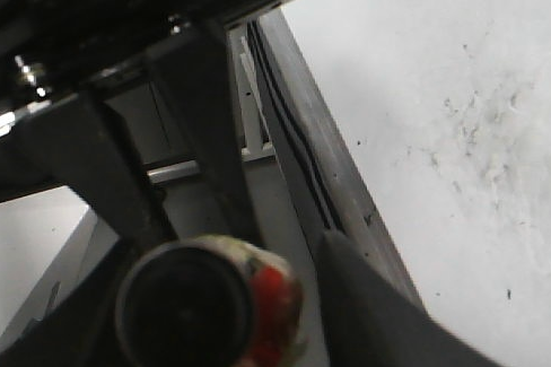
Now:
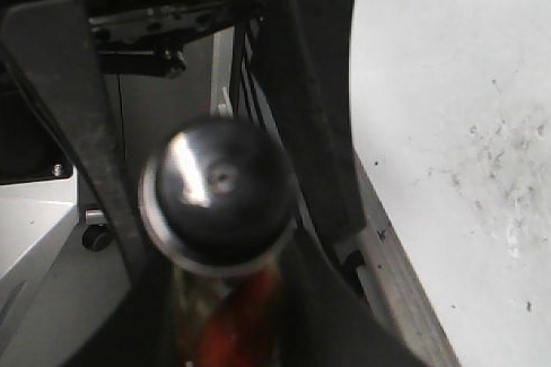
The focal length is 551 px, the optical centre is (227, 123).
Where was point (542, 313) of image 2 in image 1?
[522, 301]
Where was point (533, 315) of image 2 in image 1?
[513, 303]
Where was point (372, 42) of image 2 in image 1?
[346, 7]
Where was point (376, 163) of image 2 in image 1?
[358, 142]
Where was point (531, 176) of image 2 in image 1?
[506, 153]
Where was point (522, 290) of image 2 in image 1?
[502, 277]
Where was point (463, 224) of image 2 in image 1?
[443, 207]
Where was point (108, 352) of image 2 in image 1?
on the gripper
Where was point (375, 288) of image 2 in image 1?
hidden
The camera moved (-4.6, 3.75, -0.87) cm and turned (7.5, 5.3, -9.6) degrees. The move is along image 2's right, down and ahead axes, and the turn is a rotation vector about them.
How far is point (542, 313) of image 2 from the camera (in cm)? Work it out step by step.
Match in image 1: (522, 301)
Lens distortion: small
Without the rotation = (522, 301) rotated by (-7.5, -5.3, 9.6) degrees = (435, 419)
Parallax in x = 435 - 542 = -107 px
Pixels from centre = 435 - 227 = 208 px
Depth = (focal length × move right - pixels from centre × move ahead) / parallax = (551 × (-4.6) - 208 × (-0.87)) / (-107) = (-2534.6 - (-180.96)) / (-107) = -2353.64 / (-107) = 22.0 cm
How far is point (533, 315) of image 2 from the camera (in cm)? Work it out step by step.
Match in image 1: (513, 303)
Lens distortion: small
Without the rotation = (513, 303) rotated by (-7.5, -5.3, 9.6) degrees = (426, 420)
Parallax in x = 426 - 533 = -107 px
Pixels from centre = 426 - 227 = 199 px
Depth = (focal length × move right - pixels from centre × move ahead) / parallax = (551 × (-4.6) - 199 × (-0.87)) / (-107) = (-2534.6 - (-173.13)) / (-107) = -2361.47 / (-107) = 22.1 cm
